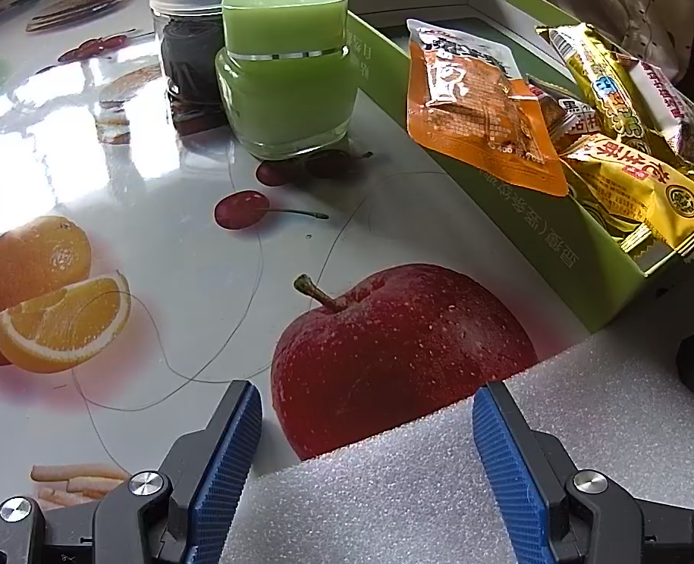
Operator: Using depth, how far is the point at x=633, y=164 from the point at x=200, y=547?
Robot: That's roughly 17.6 centimeters.
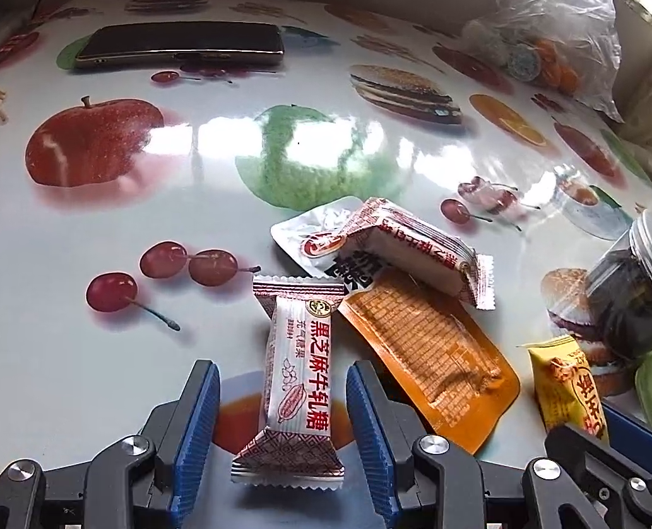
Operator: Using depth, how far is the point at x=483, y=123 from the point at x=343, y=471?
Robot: That's roughly 28.1 centimeters.
